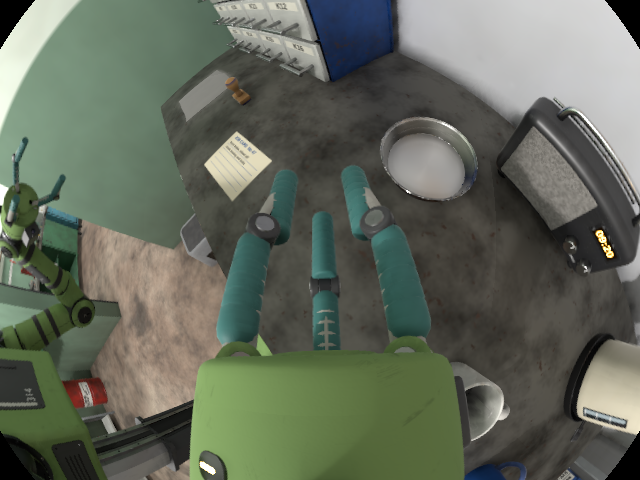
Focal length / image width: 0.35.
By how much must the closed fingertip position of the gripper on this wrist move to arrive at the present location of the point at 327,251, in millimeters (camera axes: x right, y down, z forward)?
(4, 27, -2)

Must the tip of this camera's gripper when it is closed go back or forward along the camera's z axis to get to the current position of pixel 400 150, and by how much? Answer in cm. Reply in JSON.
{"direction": "forward", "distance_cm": 19.6}

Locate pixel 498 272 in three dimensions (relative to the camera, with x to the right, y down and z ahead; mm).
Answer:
(262, 48, 255)

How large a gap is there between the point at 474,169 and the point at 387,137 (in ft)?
0.461

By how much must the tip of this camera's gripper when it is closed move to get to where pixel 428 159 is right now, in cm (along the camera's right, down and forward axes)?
(17.0, -10.5, 18.1)

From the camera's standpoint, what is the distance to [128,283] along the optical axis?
1.602 metres

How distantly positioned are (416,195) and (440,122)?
147 millimetres

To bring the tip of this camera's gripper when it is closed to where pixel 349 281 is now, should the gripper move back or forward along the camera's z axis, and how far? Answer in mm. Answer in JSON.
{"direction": "forward", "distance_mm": 180}

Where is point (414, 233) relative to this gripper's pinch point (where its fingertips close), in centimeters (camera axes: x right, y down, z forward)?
(13.4, 1.2, 17.3)

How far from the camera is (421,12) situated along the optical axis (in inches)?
10.29

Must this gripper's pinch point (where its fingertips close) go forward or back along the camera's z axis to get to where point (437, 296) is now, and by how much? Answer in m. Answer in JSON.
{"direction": "forward", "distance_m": 0.144}

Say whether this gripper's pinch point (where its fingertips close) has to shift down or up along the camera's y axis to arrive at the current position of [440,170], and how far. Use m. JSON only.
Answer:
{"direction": "up", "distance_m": 0.086}

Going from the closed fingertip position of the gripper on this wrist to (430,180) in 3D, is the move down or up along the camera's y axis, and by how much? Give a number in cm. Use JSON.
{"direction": "up", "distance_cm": 6.8}

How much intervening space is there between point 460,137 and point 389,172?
14.2 cm

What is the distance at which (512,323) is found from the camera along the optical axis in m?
0.230

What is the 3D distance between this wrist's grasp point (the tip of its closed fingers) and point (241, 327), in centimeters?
8.6

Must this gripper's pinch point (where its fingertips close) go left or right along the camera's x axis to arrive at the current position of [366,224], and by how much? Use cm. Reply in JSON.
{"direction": "right", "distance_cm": 1.8}

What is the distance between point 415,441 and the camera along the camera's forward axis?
26mm

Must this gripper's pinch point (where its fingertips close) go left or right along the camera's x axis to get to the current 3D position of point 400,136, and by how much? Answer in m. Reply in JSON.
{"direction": "right", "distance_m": 0.131}

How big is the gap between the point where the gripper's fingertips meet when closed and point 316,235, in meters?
0.020
